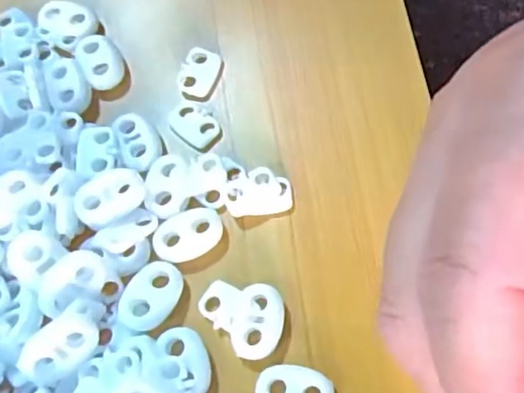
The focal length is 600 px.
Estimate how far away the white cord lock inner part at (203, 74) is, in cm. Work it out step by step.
Edge pixels: (208, 50), (188, 100)
Real span ≈ 1.9 cm
Span in pixels = √((208 - 188)² + (100 - 50)²) = 54 px
Depth = focal length × real span / span in pixels = 600 × 1.9 / 54 = 21.1 cm
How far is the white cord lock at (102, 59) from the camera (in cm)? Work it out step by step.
Edge pixels: (86, 36), (114, 87)
Real span ≈ 2.1 cm
Span in pixels = √((114 - 86)² + (87 - 36)²) = 58 px
Depth = focal length × real span / span in pixels = 600 × 2.1 / 58 = 21.7 cm
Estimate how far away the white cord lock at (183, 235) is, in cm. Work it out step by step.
Edge pixels: (153, 249), (222, 222)
Real span ≈ 2.4 cm
Span in pixels = √((222 - 153)² + (249 - 222)²) = 74 px
Depth = focal length × real span / span in pixels = 600 × 2.4 / 74 = 19.5 cm
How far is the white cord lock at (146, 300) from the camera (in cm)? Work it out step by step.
Edge pixels: (170, 263), (130, 329)
Real span ≈ 2.4 cm
Span in pixels = √((170 - 130)² + (329 - 263)²) = 77 px
Depth = focal length × real span / span in pixels = 600 × 2.4 / 77 = 18.7 cm
